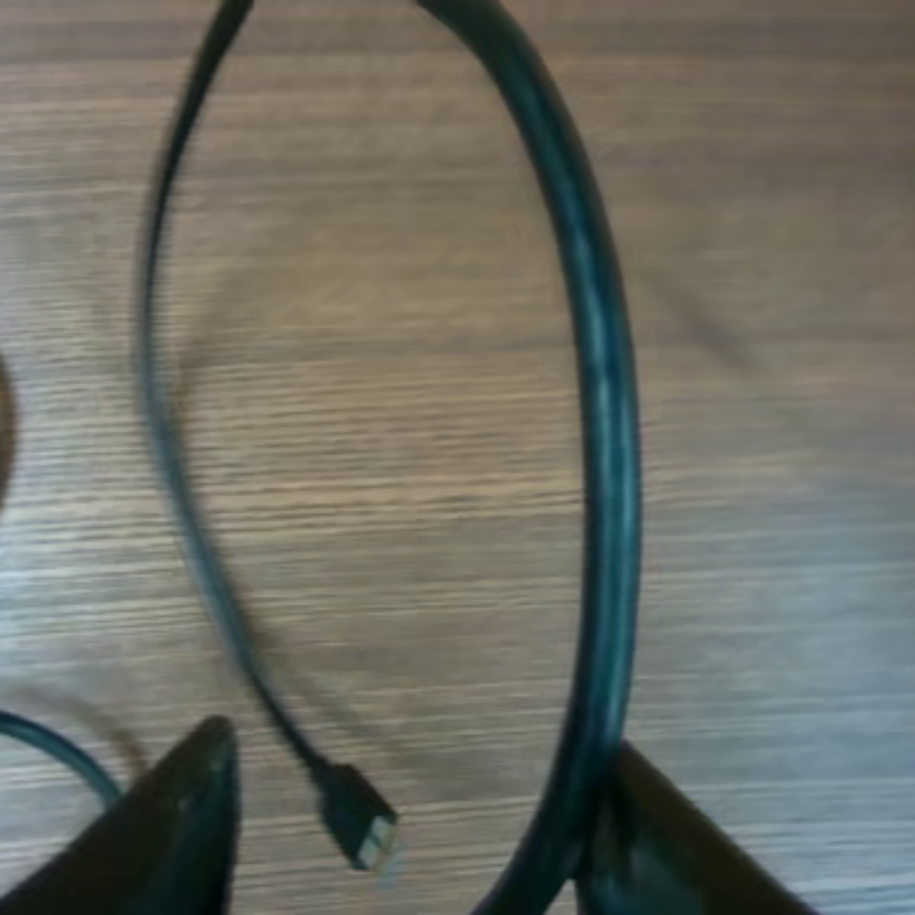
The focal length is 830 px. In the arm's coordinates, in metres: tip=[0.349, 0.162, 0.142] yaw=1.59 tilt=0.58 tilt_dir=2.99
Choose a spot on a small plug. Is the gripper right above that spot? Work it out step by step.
Small plug: at (357, 814)
Where the gripper would land: (354, 645)
Error right in the picture ≈ 0.001 m
Error up in the picture ≈ -0.047 m
Picture right, in the arm's axes = (cos(yaw), sin(yaw)) = (cos(1.59), sin(1.59)) = (-0.019, 1.000)
Picture up, in the arm's axes = (-sin(yaw), cos(yaw)) = (-1.000, -0.019)
Move = error right * picture right + error up * picture up = 0.001 * (-0.019, 1.000) + (-0.047) * (-1.000, -0.019) = (0.047, 0.002) m
Target = tip + move = (0.349, 0.162) + (0.047, 0.002) = (0.396, 0.164) m
Length of the move = sqrt(0.047^2 + 0.002^2) = 0.047 m
Lined up (within 0.02 m)? 0.047 >= 0.02, so no
